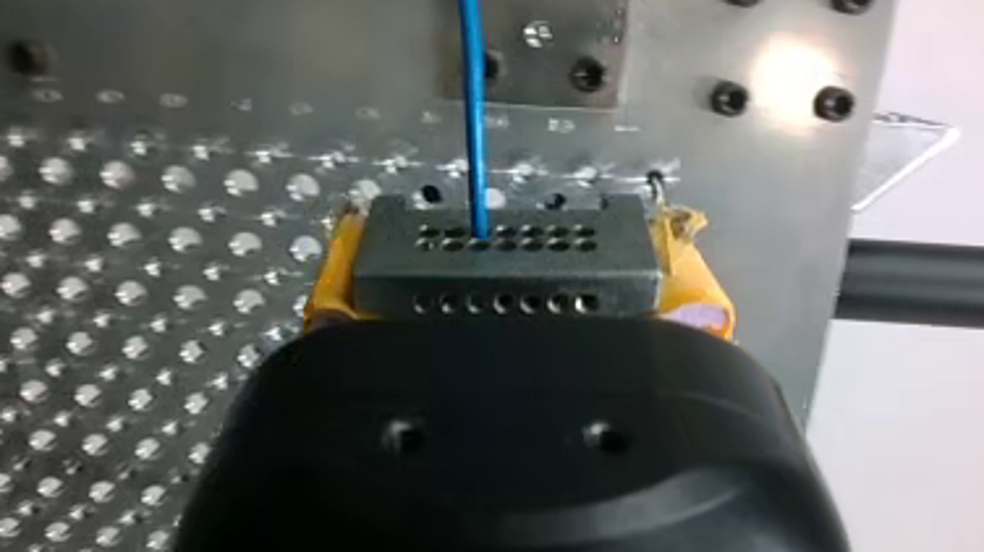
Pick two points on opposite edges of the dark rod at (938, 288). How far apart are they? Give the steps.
Real span ~ 2.7 cm
Endpoints: (936, 322), (941, 247)
Span in pixels = sqrt((941 - 936)**2 + (322 - 247)**2) = 75 px
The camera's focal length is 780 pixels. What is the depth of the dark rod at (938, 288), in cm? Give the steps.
Depth = focal length * real span / span in pixels = 780 * 2.7 / 75 = 28.1 cm
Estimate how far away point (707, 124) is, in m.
0.238
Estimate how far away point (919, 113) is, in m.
0.266
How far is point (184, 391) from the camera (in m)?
0.280
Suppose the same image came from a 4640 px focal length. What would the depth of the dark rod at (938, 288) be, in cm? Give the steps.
Depth = focal length * real span / span in pixels = 4640 * 2.7 / 75 = 167.0 cm
